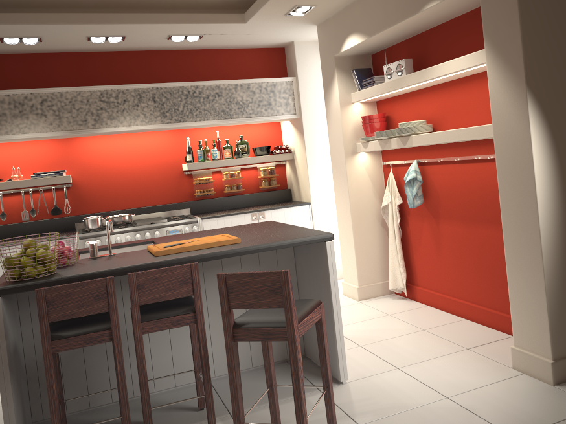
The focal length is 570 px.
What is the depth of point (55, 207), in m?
6.674
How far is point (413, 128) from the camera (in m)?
5.208
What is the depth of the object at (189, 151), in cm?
706.6
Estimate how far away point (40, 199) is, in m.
6.617
